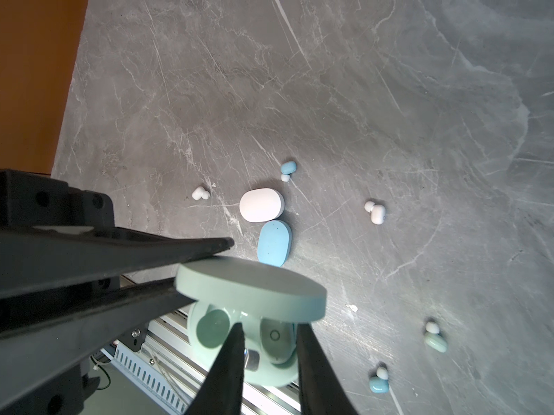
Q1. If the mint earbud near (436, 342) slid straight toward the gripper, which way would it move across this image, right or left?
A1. left

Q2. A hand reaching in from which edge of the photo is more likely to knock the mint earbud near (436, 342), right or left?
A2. right

